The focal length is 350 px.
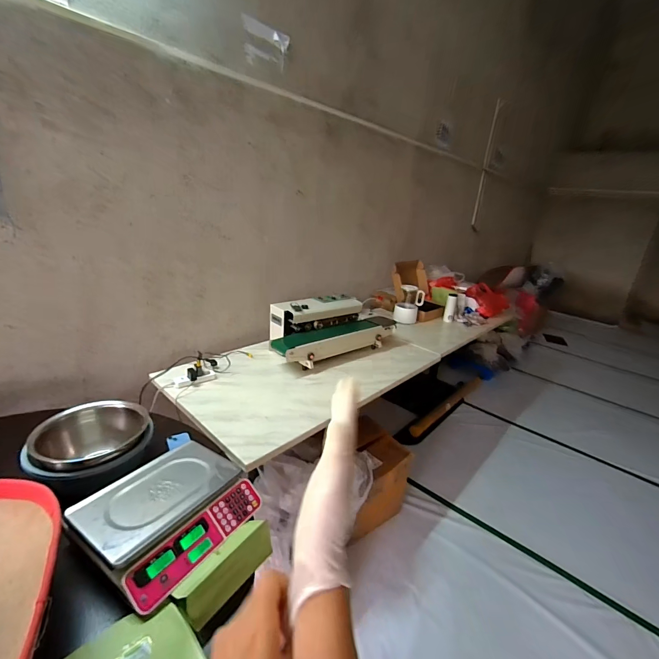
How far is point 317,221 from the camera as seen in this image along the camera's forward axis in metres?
2.298

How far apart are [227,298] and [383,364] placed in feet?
3.051

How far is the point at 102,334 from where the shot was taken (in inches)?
58.43

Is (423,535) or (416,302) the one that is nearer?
(423,535)

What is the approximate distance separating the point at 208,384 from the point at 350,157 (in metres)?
1.598

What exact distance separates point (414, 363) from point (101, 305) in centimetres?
160.9

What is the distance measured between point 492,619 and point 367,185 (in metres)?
2.416

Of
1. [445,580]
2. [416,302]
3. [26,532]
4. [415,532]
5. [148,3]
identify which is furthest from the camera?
[416,302]

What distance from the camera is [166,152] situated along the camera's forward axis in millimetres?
1463

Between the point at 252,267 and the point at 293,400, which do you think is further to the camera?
the point at 252,267

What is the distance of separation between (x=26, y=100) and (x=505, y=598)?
2.682m

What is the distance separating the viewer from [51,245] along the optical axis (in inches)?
50.24

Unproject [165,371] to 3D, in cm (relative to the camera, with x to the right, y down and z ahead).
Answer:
(-75.5, 19.5, 160.7)

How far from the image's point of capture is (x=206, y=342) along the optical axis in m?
1.866

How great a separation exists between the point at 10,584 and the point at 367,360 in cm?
150.7

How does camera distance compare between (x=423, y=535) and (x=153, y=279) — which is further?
(x=423, y=535)

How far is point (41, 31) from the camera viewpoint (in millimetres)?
1104

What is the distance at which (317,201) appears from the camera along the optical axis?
2.242 metres

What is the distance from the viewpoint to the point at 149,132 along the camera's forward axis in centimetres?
139.7

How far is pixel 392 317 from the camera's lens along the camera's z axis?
2.686 m

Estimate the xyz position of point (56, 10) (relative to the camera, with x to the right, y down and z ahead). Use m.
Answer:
(-0.867, -1.014, 1.110)

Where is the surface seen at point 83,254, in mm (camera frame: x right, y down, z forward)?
(-958, -291, 1361)

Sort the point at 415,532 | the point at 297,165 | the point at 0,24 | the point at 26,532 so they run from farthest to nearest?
the point at 297,165, the point at 415,532, the point at 0,24, the point at 26,532
